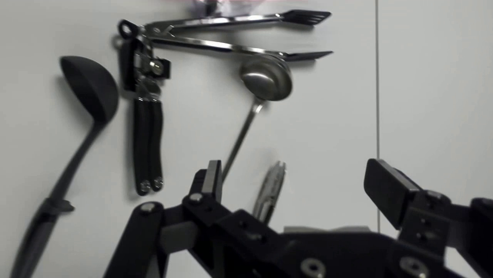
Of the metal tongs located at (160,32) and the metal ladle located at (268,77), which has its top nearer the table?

metal tongs

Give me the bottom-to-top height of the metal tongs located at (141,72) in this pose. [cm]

4.0

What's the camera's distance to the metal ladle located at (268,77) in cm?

42.1

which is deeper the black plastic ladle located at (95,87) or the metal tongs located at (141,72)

metal tongs

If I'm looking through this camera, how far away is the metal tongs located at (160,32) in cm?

37.9

